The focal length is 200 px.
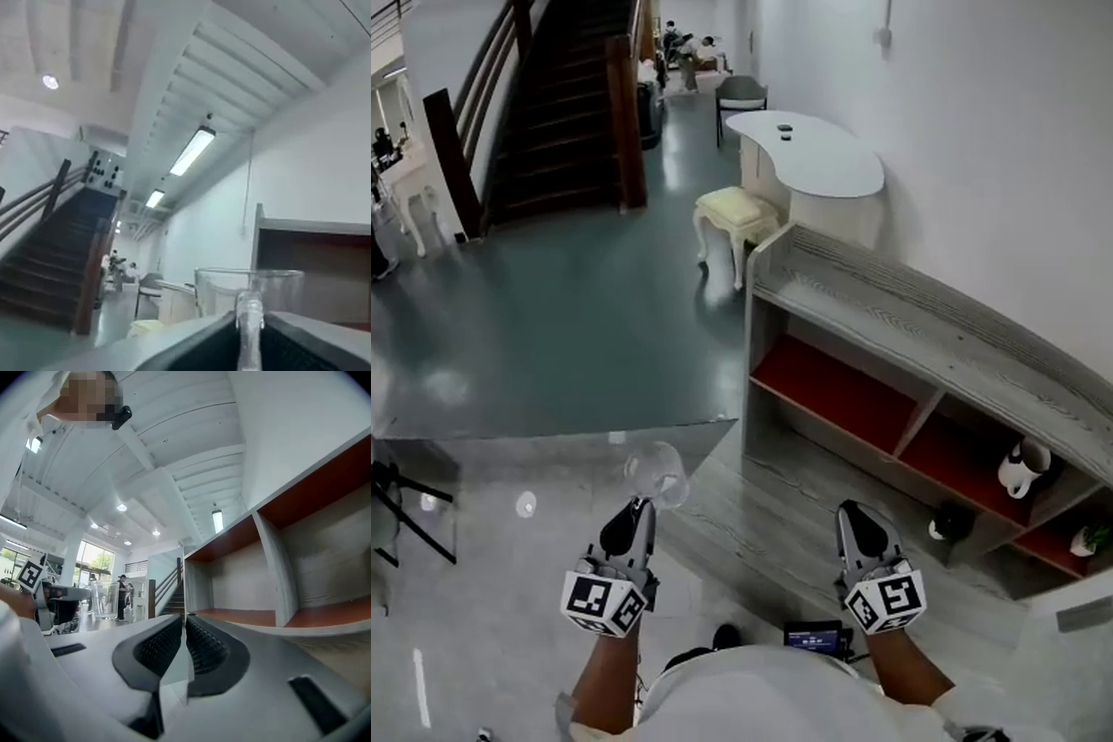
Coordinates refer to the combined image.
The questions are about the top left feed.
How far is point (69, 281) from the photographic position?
264.0cm

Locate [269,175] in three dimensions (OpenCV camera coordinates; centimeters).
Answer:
(75.6, -10.8, 175.7)

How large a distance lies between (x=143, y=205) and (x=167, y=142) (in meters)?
2.31

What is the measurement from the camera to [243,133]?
2.50 m

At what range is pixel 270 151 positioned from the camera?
187.8 centimetres

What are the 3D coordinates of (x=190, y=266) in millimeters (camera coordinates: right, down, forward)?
(31, 1205, 2924)

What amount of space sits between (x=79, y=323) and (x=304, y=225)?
2543 millimetres

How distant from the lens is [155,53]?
1.62 meters

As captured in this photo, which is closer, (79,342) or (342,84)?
(342,84)

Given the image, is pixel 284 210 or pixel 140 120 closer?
pixel 284 210

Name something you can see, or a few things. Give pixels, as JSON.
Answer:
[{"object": "handle", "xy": [246, 358]}]

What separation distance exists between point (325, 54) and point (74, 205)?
217.36 inches

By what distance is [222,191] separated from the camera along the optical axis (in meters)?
2.69

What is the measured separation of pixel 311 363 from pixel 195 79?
2.27 meters

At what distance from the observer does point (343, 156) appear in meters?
1.03

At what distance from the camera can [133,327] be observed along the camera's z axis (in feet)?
4.62

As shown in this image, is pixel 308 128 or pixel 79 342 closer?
pixel 308 128

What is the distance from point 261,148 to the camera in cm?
208.7
